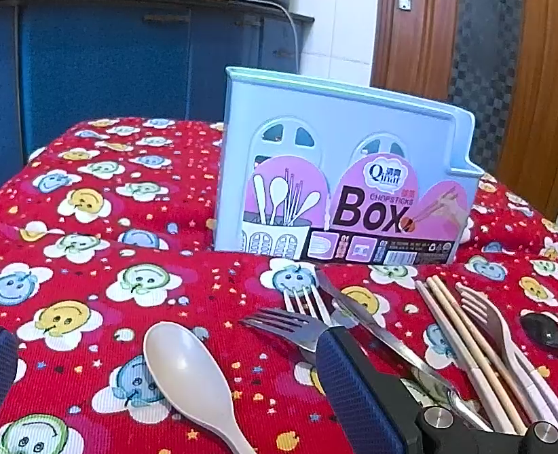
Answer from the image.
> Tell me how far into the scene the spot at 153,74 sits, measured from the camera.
About 33.1 in
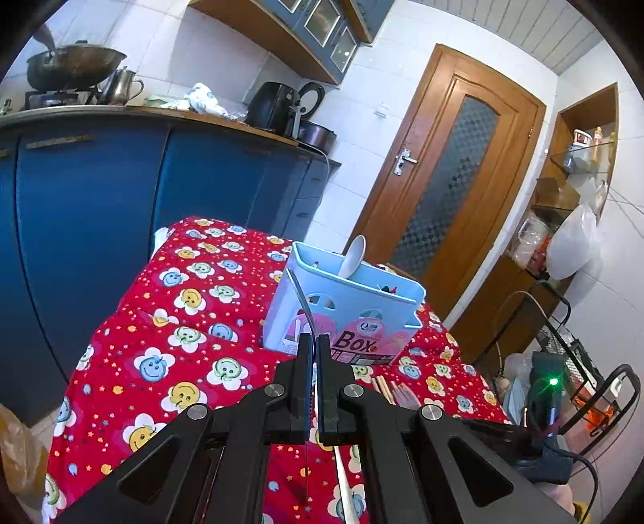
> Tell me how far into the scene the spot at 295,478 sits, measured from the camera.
About 6.0 in
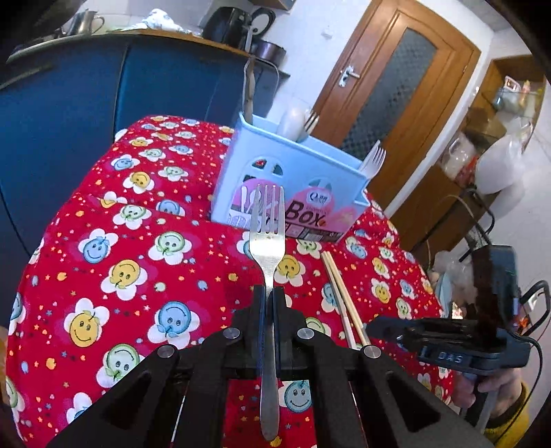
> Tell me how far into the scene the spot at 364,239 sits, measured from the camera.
About 13.9 in
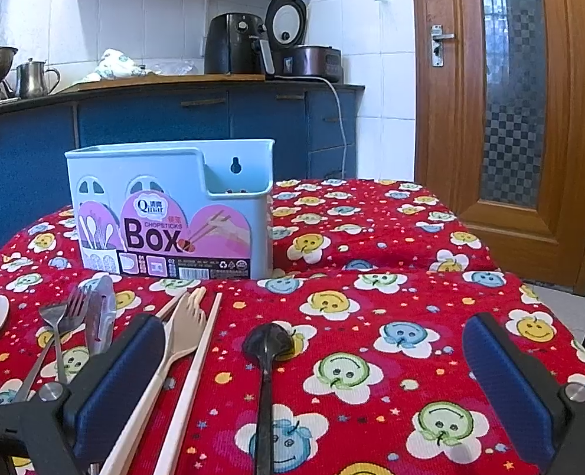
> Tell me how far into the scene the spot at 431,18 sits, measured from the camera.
About 47.5 in
